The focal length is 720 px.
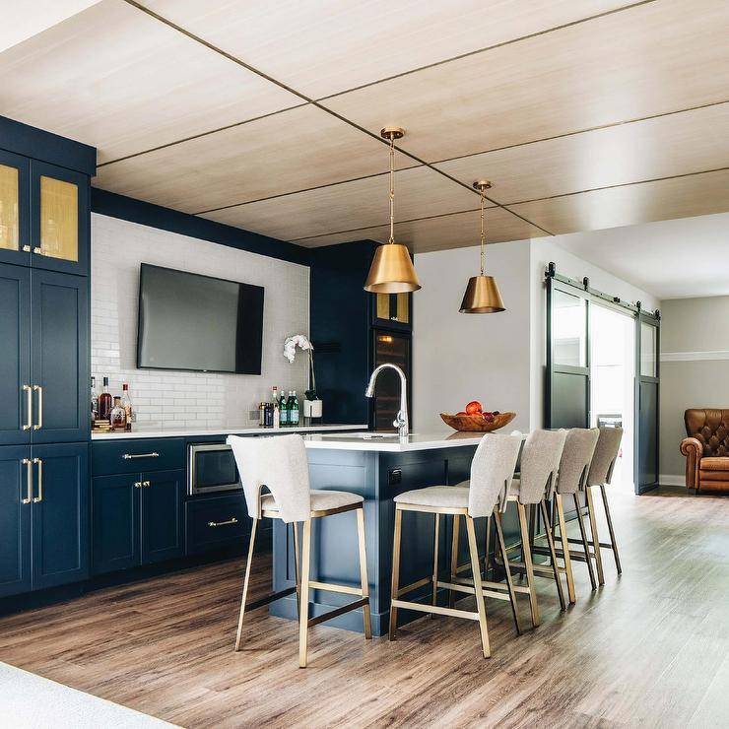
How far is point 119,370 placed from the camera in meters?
5.05

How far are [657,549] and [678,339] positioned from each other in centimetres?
578

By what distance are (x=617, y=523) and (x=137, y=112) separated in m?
5.60

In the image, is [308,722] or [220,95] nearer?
[308,722]

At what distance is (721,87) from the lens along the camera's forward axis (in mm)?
3301

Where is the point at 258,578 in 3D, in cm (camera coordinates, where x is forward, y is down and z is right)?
(449, 133, -66)

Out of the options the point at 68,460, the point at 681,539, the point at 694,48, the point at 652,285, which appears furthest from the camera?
the point at 652,285

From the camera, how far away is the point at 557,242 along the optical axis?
6.96 meters

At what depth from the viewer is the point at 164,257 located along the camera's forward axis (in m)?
5.39

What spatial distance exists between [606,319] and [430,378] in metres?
3.99

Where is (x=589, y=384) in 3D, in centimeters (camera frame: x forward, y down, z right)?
(759, 21, 236)

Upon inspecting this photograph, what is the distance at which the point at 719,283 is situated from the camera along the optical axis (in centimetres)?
926

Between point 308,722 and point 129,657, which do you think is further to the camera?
point 129,657

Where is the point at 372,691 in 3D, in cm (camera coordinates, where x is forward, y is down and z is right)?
(276, 125, 3)

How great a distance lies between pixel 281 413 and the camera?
6219 mm

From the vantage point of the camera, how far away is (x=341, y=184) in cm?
478

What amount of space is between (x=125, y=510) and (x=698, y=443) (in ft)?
25.1

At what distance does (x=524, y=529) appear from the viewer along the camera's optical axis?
145 inches

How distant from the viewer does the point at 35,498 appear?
3867 millimetres

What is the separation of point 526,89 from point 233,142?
1.61m

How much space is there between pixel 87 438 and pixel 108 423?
1.70 ft

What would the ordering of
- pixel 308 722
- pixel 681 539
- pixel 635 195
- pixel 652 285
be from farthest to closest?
pixel 652 285
pixel 681 539
pixel 635 195
pixel 308 722
